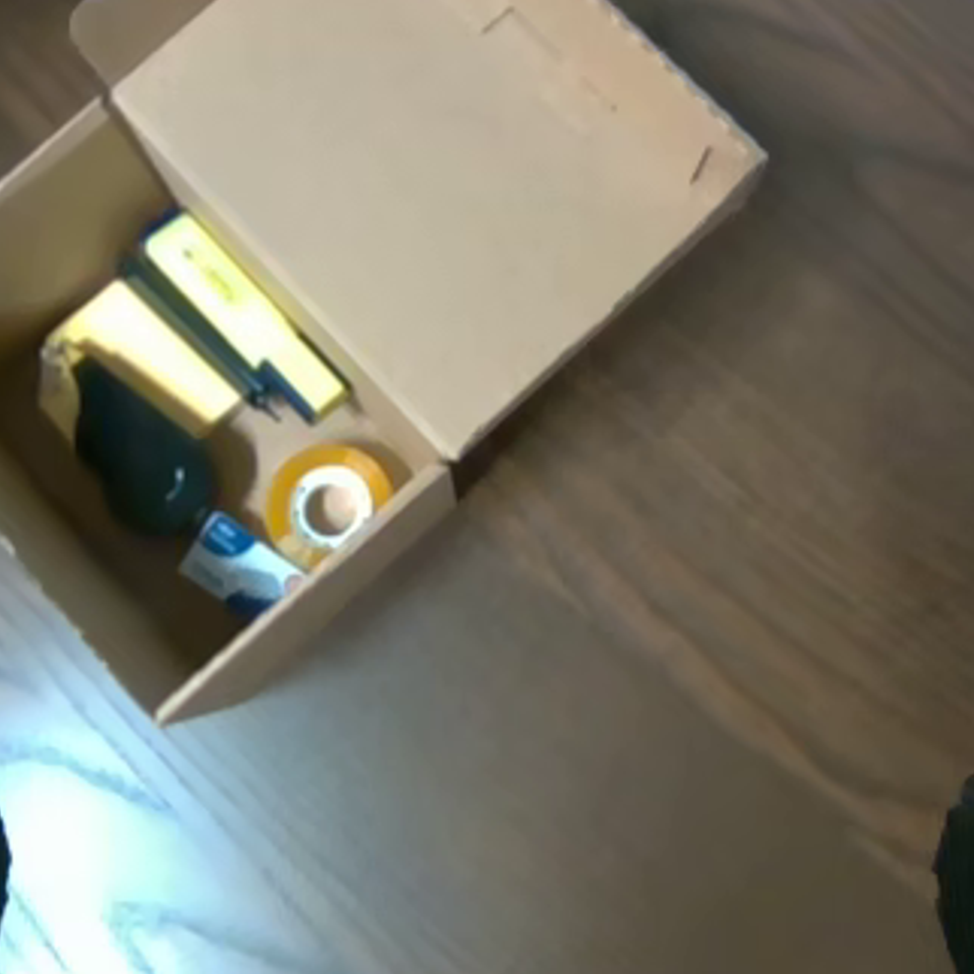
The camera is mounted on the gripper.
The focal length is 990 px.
Input: How far ahead of your fingertips is the yellow highlighter at (228, 297), counting only the way the gripper faces? A rough figure will do.
Output: Estimated 34 cm.
Input: For alignment with the yellow highlighter at (228, 297), would you move the gripper left or right?
Output: Left, I think.
